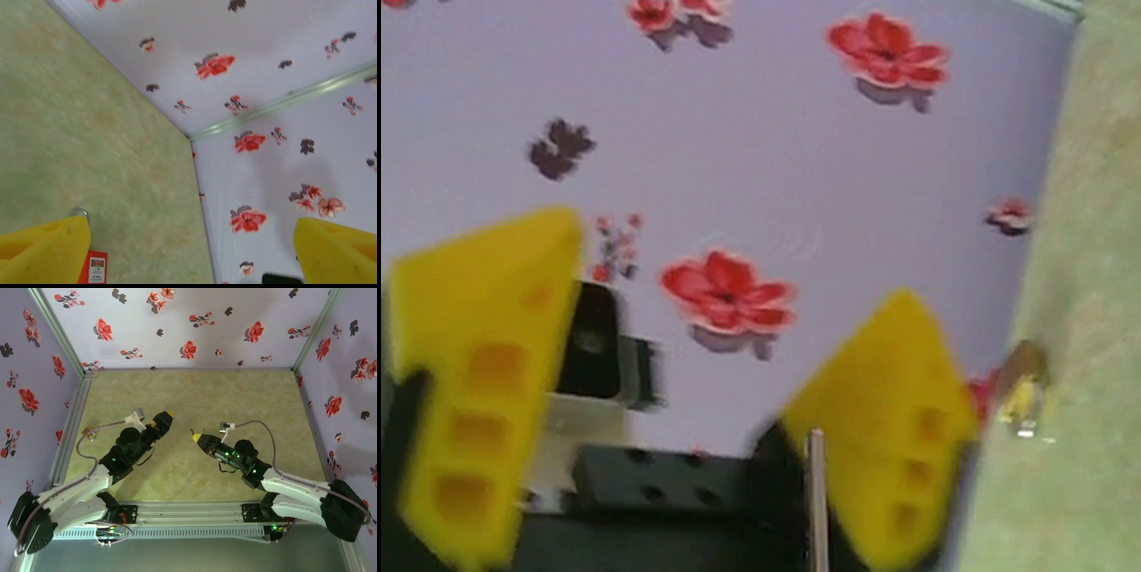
less depth (the padlock at x=1026, y=388 vs the point at x=1102, y=482):
point at x=1102, y=482
Euclidean distance the point at x=1102, y=482 to the point at x=666, y=404 (m):
0.37
the point at x=743, y=262 depth (m):
0.75
the point at x=594, y=354 vs the point at x=894, y=132 nearer:
point at x=594, y=354
measured depth of the point at x=851, y=551 (m):
0.20
depth to the point at x=666, y=404 (m):
0.72
the point at x=533, y=431 depth estimate (m):
0.15
the padlock at x=1026, y=388 to the point at x=894, y=132 dist (m):
0.31
